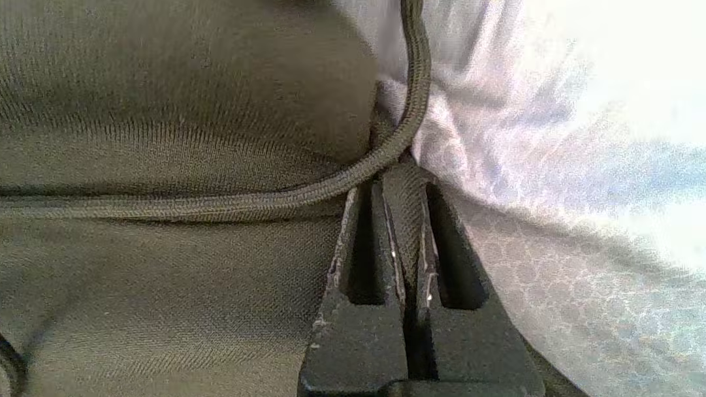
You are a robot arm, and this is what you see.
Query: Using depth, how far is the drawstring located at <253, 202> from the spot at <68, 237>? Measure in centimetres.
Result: About 6.4 cm.
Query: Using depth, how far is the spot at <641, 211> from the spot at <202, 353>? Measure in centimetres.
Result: About 15.1 cm.
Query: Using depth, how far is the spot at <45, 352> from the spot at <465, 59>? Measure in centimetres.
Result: About 17.2 cm.
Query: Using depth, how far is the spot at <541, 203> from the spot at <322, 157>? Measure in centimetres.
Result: About 7.1 cm.
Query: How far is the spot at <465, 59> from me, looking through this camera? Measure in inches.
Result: About 5.2 in.
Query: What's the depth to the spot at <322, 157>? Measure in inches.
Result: About 5.0 in.
